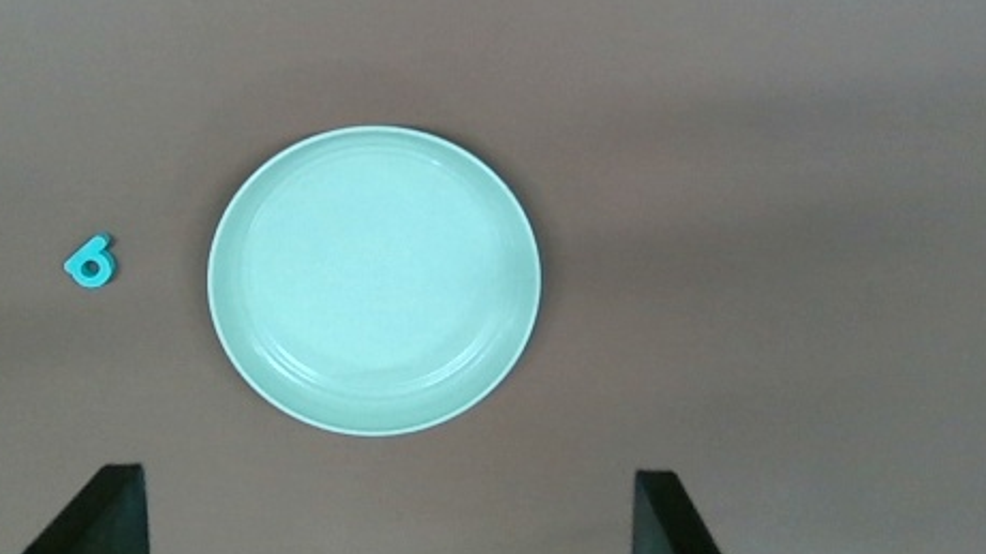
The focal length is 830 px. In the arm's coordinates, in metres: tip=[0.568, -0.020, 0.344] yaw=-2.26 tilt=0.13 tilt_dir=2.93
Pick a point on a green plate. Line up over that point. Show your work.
Green plate: pixel (375, 281)
Going straight down, the gripper lands at: (394, 158)
Offset right in the image ≈ -0.015 m
Offset up in the image ≈ -0.078 m
Image right, in the arm's axes = (cos(yaw), sin(yaw)) = (cos(-2.26), sin(-2.26)) = (-0.636, -0.772)
Image up, in the arm's axes = (-sin(yaw), cos(yaw)) = (0.772, -0.636)
Move = offset right * image right + offset up * image up = -0.015 * (-0.636, -0.772) + (-0.078) * (0.772, -0.636) = (-0.051, 0.061) m
Goal = tip + move = (0.568, -0.020) + (-0.051, 0.061) = (0.517, 0.041) m
Length of the move = sqrt((-0.051)^2 + 0.061^2) = 0.080 m
Lined up before moving (within 0.02 m)? 0.080 >= 0.02, so no
